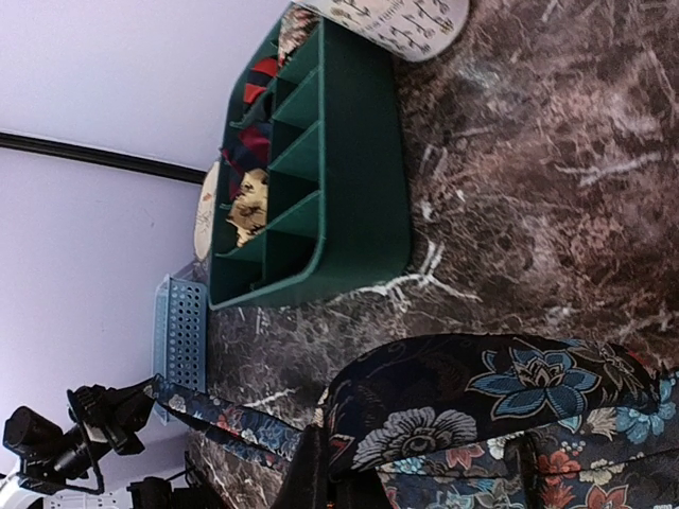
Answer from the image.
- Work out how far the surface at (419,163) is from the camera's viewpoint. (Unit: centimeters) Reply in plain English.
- The estimated depth of the surface at (419,163) from the camera is 26 centimeters.
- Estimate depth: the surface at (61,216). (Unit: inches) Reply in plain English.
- Seen from the camera, the surface at (61,216) lies at a depth of 29 inches.
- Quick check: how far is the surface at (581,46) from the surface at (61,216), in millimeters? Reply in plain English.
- The estimated distance from the surface at (61,216) to the surface at (581,46) is 993 millimeters.
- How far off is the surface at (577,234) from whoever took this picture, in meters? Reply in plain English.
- In this image, the depth of the surface at (577,234) is roughly 0.16 meters.
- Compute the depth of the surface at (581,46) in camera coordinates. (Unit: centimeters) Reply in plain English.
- The estimated depth of the surface at (581,46) from the camera is 15 centimeters.
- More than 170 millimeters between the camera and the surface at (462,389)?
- No.
